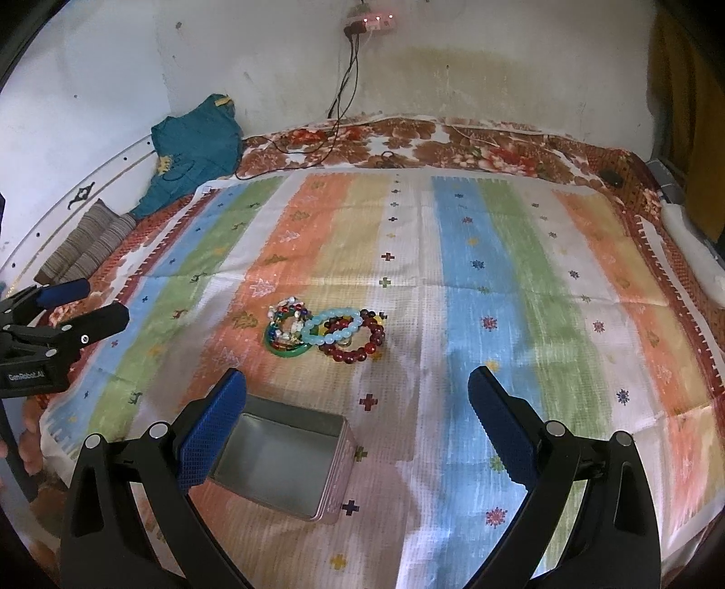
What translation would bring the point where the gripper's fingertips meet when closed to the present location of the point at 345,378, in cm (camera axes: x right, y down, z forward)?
(-2.0, 5.7, 17.7)

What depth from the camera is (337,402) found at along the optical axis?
11.36 inches

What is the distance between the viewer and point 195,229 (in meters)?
0.589

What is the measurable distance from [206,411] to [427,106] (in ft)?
3.394

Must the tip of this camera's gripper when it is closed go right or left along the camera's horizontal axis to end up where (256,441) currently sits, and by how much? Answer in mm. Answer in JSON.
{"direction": "left", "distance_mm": 114}

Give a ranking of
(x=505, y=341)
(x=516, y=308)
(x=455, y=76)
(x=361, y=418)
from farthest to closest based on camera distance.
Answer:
(x=455, y=76)
(x=516, y=308)
(x=505, y=341)
(x=361, y=418)

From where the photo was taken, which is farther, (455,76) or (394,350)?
(455,76)

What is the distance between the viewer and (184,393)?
0.953 feet

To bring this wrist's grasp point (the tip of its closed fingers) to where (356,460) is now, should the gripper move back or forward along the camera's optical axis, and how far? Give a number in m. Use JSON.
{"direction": "forward", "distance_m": 0.109}

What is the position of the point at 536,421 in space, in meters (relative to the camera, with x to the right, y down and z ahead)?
(0.056, 0.040, 0.070)

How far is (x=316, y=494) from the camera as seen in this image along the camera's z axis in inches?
8.35

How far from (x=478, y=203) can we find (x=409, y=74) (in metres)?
0.580

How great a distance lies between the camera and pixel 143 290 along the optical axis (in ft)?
1.482

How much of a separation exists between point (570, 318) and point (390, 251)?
302 mm

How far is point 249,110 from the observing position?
2.920 feet

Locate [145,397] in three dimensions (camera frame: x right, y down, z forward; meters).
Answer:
(-0.304, 0.141, 0.284)

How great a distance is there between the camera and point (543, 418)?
0.237 meters

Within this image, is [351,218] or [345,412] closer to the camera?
[345,412]

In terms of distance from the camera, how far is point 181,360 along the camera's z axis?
32.8cm

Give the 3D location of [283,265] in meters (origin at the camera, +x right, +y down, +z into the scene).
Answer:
(-0.131, -0.052, 0.452)

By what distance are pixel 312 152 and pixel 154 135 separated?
0.796 meters

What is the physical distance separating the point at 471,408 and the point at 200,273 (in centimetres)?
49.0

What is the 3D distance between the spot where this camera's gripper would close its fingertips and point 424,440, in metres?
0.162

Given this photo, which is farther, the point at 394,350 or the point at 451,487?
the point at 394,350

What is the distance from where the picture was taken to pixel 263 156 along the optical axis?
833 millimetres

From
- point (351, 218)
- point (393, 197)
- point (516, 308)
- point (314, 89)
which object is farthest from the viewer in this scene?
point (314, 89)

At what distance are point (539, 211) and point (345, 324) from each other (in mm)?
500
